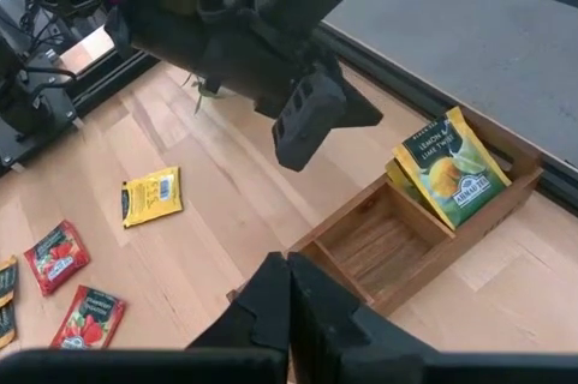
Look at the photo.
| sensor-to-yellow tea sachet near x=149, y=192 distance | 45.3 cm |
| the yellow tea sachet near x=149, y=192_width | 7.4 cm |
